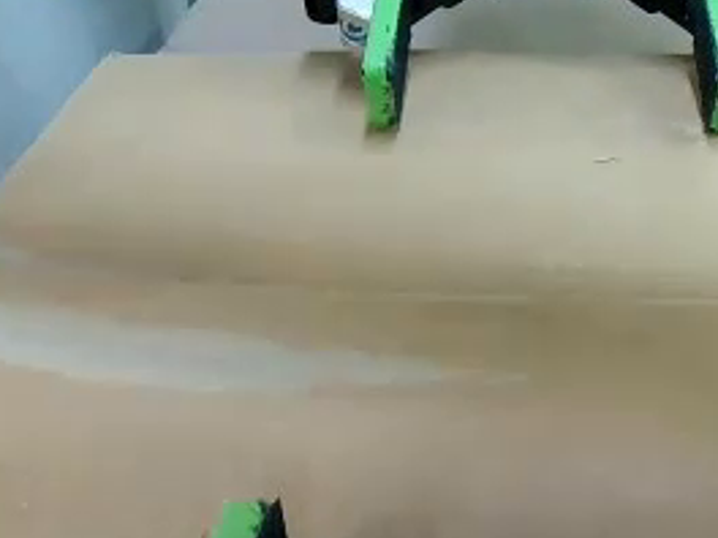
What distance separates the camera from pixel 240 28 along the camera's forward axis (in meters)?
0.566

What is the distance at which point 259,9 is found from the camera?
1.921 ft

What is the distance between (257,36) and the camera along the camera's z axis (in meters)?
0.555

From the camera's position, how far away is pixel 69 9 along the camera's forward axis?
1.919 meters

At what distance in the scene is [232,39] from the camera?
1.817 feet

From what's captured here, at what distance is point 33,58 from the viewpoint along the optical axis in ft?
6.130
